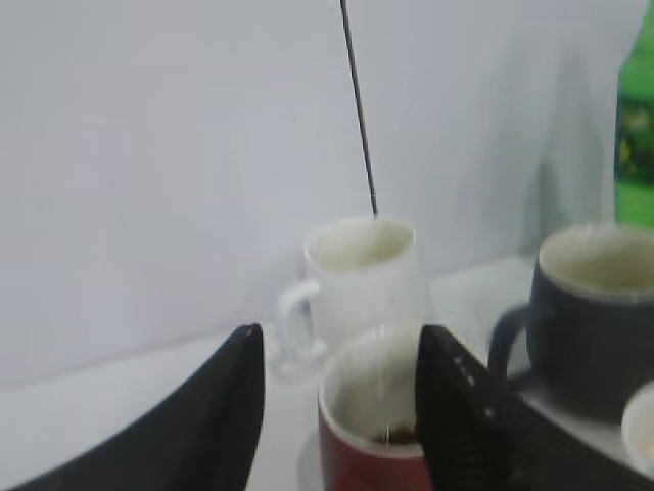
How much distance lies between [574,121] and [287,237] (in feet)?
0.850

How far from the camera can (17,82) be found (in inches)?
13.15

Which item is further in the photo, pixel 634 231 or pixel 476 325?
pixel 476 325

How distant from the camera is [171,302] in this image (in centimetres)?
41.5

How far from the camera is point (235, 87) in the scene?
36.2 centimetres

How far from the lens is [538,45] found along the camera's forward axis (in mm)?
393

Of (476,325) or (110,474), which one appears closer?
(110,474)

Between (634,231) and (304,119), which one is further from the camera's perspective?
(304,119)

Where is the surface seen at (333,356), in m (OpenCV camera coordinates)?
(0.003, 0.065, 0.257)

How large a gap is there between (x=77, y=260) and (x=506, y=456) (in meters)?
0.384

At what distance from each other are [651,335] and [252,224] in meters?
0.274

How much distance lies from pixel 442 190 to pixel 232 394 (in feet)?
1.181

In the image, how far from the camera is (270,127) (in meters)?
0.377

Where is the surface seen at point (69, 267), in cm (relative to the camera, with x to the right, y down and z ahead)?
(-19.7, 3.0, 38.7)

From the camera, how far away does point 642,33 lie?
0.322m

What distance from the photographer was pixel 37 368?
16.22 inches

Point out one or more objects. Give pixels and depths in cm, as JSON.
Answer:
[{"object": "red cup", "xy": [368, 450], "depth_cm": 19.7}]

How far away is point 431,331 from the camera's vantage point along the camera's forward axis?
111 millimetres
